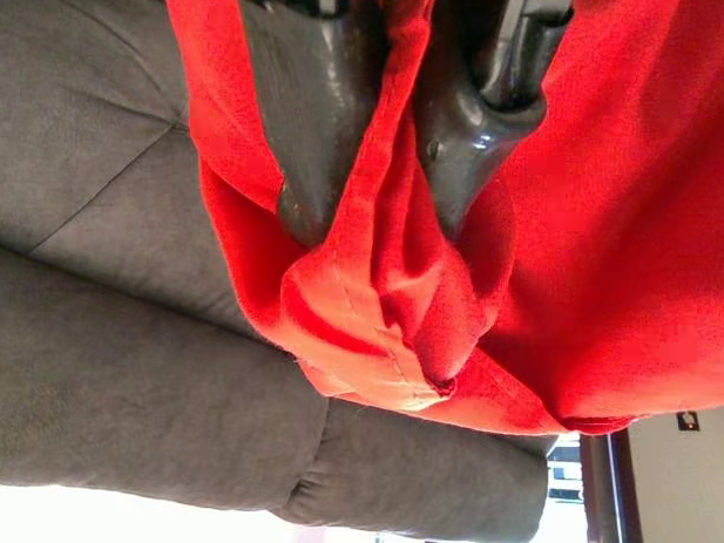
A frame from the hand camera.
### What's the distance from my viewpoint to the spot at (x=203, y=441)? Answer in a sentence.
That's 55.5 centimetres.

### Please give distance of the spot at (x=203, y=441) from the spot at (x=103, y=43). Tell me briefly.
approx 44.9 centimetres

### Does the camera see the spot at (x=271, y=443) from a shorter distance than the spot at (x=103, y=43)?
No

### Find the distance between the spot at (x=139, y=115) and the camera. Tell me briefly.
Depth: 49.1 centimetres.

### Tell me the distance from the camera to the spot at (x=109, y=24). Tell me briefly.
Somewhere near 46.0 centimetres.

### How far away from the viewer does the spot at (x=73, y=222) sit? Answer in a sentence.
The camera is 47.7 centimetres from the spot at (x=73, y=222).

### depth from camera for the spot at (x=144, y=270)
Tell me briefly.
Approximately 52.8 centimetres.

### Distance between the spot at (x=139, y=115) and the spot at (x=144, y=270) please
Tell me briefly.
~17.0 centimetres

